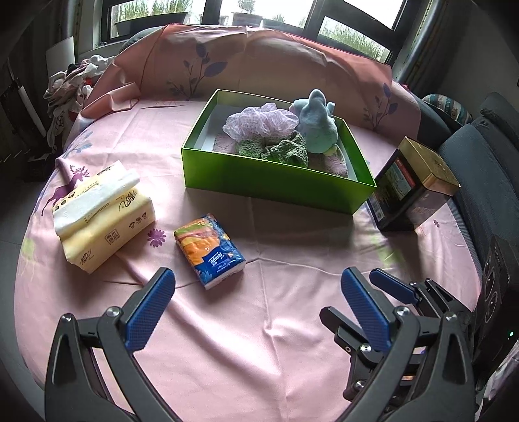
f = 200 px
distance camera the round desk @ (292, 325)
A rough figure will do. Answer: 19 centimeters
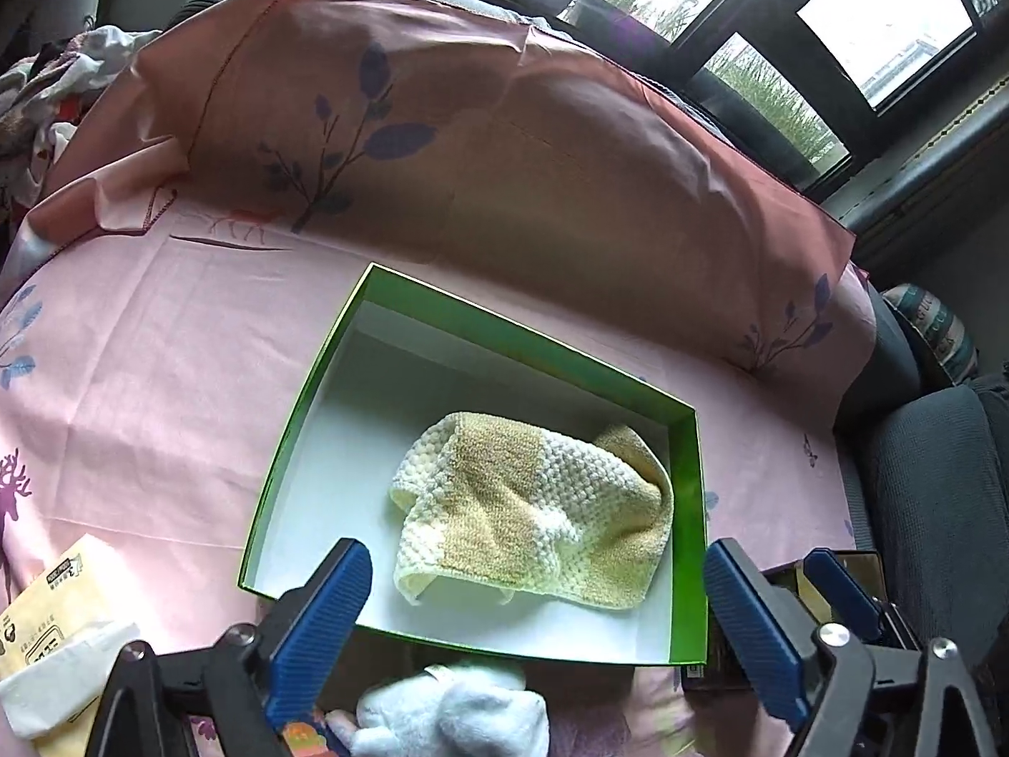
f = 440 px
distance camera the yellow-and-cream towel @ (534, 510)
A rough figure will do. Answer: 27 centimeters
